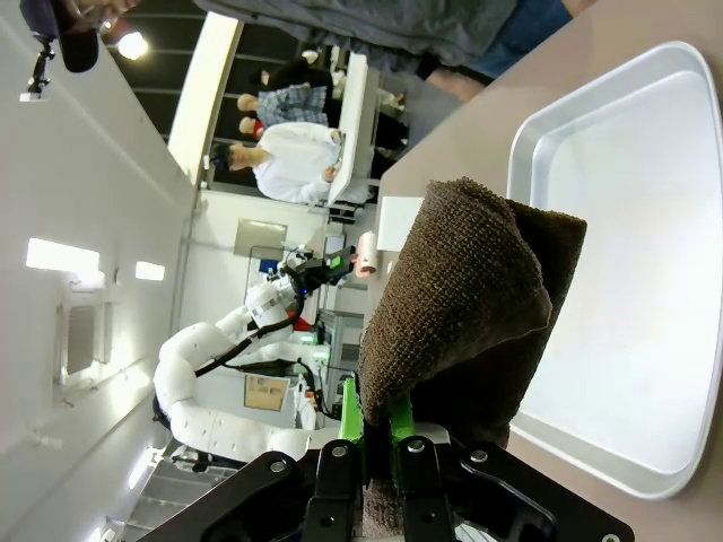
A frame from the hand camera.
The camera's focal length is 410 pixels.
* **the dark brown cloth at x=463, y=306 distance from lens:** 11.3 cm
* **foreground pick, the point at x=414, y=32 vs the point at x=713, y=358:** The point at x=713, y=358
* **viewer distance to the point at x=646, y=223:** 28.7 cm
